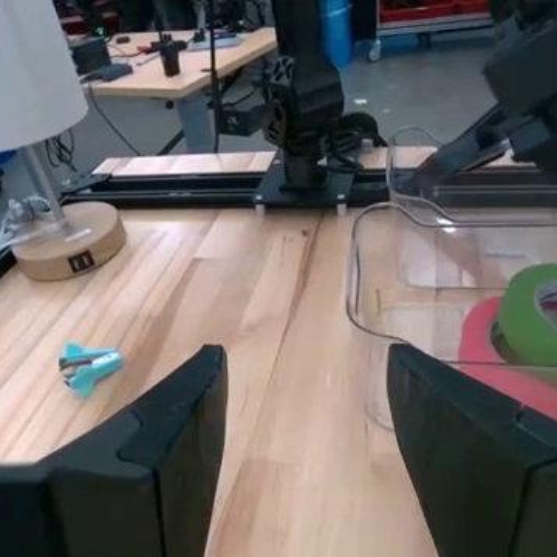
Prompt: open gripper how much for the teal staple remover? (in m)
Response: around 0.048 m

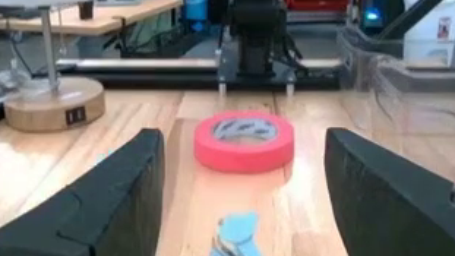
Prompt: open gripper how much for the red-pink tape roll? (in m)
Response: around 0.110 m

